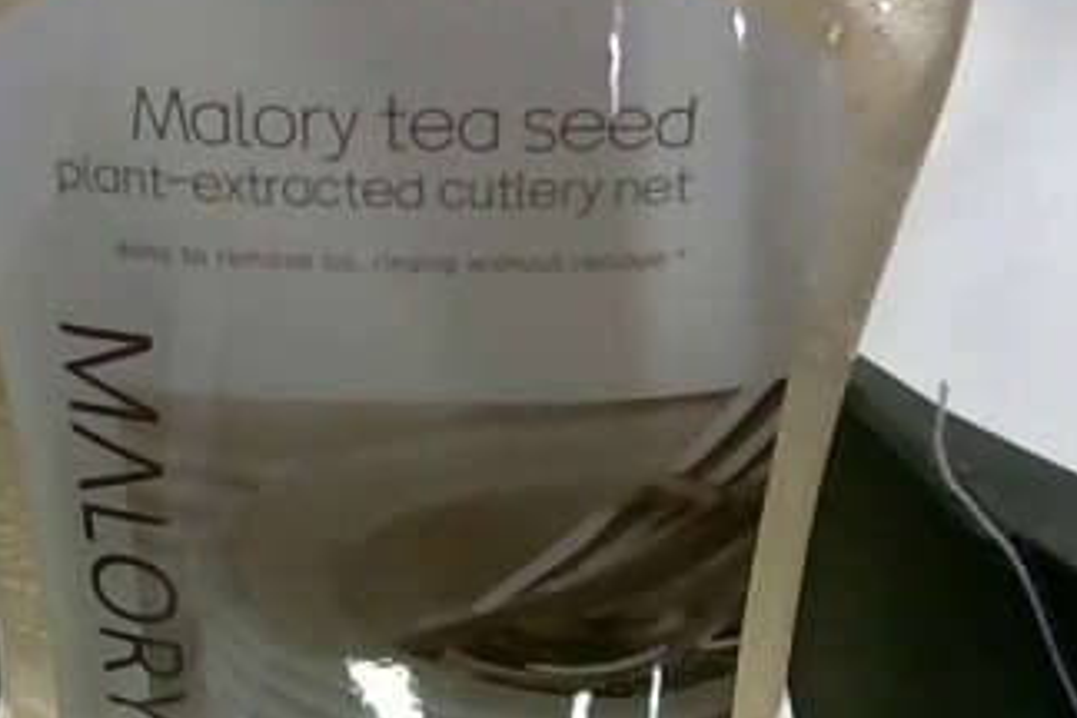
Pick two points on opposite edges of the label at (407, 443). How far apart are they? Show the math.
Real size ≈ 6.0 cm
Opposite edges: (21, 443), (769, 443)
Apparent size = 769 - 21 = 748 px
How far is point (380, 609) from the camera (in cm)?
10.8
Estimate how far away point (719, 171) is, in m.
0.093
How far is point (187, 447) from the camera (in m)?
0.100
